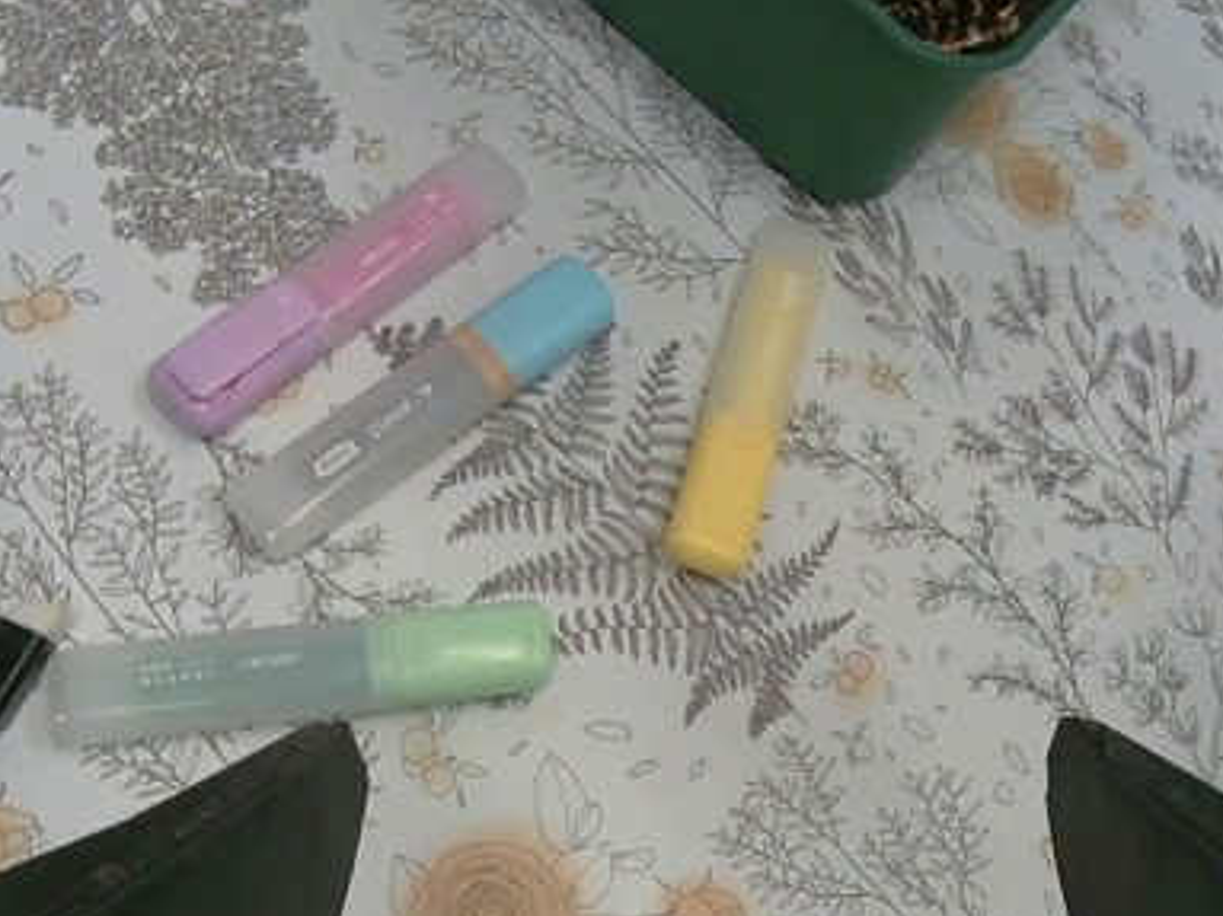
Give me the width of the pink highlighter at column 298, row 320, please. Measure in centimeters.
Around 2.3 centimeters, I'd say.
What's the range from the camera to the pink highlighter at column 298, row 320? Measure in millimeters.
Around 326 millimeters.
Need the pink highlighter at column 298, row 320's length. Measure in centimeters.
About 11.9 centimeters, I think.
